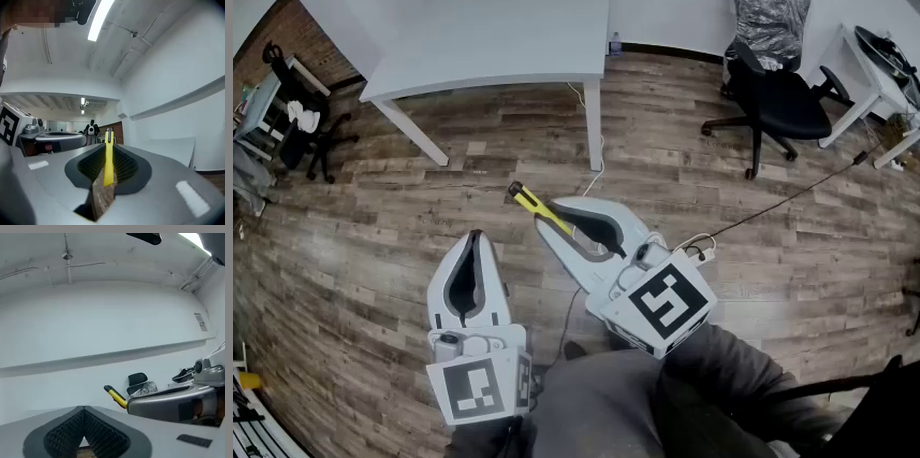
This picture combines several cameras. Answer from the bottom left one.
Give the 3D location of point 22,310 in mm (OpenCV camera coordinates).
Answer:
(-1487, -668, 1360)

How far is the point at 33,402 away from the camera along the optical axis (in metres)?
1.12

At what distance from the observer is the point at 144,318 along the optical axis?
196.3 cm

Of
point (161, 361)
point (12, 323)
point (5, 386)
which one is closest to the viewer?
point (5, 386)

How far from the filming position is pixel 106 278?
2.01m

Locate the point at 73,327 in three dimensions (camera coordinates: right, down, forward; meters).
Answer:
(-0.574, -0.281, 1.519)

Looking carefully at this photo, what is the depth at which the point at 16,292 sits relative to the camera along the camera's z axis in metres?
1.42

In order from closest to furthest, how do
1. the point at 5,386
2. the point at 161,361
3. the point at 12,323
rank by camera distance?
the point at 5,386, the point at 12,323, the point at 161,361

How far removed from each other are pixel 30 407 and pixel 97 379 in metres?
1.13

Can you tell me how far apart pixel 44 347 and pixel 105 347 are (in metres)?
0.90

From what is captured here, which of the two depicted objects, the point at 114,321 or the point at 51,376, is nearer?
the point at 51,376

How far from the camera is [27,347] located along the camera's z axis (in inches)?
47.81

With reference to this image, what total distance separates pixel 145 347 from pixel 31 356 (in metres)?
1.77

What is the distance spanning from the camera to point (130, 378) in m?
1.63

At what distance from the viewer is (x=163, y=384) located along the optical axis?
5.981 ft

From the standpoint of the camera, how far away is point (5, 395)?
0.97m

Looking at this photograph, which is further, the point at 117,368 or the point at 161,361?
the point at 161,361

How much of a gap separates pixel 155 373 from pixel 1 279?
125.24 inches

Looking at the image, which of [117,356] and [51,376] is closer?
[51,376]

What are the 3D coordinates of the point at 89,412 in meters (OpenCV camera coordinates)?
(-0.018, 0.063, 0.086)

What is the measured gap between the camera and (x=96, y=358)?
5.267 feet

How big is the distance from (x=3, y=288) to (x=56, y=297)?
3.746ft

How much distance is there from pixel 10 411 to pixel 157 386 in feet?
8.17
